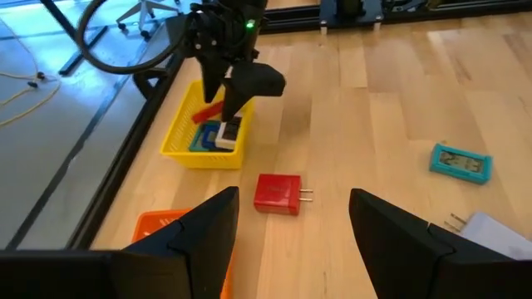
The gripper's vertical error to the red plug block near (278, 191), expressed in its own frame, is 4 inches down.
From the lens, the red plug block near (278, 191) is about 13 inches away.
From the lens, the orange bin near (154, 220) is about 12 inches away.
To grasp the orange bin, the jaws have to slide left.
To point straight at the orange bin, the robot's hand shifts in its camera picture down.
